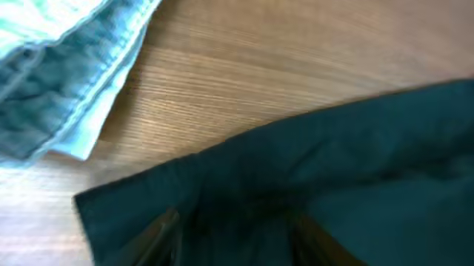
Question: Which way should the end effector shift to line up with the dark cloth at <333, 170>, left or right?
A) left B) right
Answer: B)

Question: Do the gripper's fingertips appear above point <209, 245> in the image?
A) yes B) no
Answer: A)

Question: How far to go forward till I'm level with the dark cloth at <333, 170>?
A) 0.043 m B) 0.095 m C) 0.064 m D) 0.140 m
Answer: B)

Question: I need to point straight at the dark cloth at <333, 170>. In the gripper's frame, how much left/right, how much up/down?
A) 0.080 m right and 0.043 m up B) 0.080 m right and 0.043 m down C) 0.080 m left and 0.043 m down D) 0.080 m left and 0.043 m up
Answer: B)

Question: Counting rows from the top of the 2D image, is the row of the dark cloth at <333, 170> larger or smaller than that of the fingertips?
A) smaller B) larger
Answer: A)

